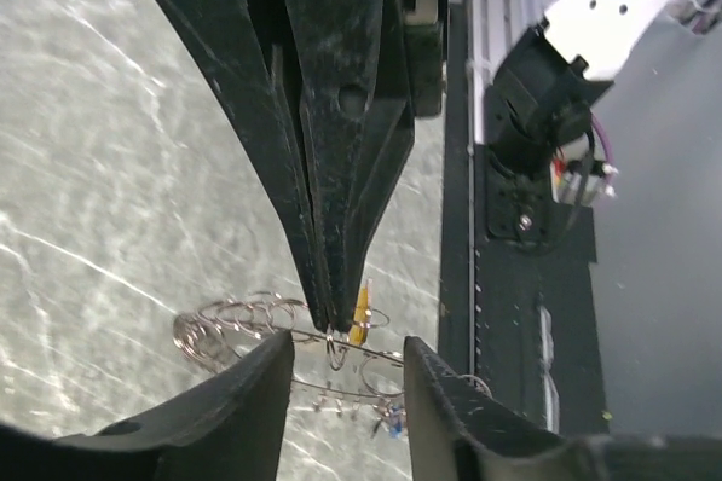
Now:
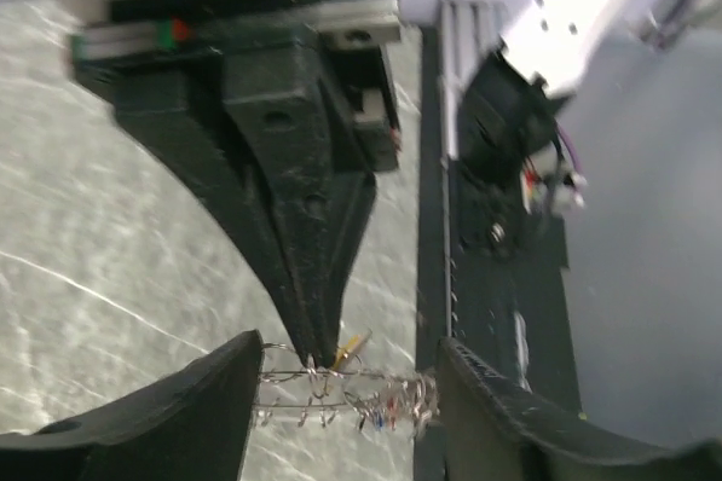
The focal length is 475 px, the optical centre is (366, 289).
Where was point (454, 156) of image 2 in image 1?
[481, 143]
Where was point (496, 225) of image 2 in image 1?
[523, 216]
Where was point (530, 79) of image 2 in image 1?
[570, 60]
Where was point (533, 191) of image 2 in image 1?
[562, 180]
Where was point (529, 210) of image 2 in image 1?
[557, 201]
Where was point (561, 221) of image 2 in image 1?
[591, 214]
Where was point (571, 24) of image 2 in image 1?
[622, 4]
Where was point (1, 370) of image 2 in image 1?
[22, 351]
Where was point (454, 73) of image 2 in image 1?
[483, 56]
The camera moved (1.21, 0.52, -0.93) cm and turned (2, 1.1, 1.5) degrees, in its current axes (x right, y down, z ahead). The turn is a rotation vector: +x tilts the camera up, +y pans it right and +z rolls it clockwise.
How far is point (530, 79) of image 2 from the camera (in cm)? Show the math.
In image 1: (570, 60)
Lens distortion: small
With the camera's turn undone = (570, 60) rotated by (-2, -1.1, -1.5) degrees = (550, 77)
Parallax in x = 550 − 530 = 20 px
Pixels from centre = 550 − 366 = 184 px
Depth = (focal length × move right − pixels from centre × move ahead) / parallax = (475 × 1.21 − 184 × (-0.93)) / 20 = (574.75 − (-171.12)) / 20 = 745.87 / 20 = 37.3 cm
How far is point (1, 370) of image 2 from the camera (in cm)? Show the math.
In image 1: (22, 351)
Lens distortion: small
With the camera's turn undone = (22, 351) rotated by (-2, -1.1, -1.5) degrees = (8, 378)
Parallax in y = 378 − 370 = 8 px, too small to triangulate
Depth by eye ≈ 40.8 cm
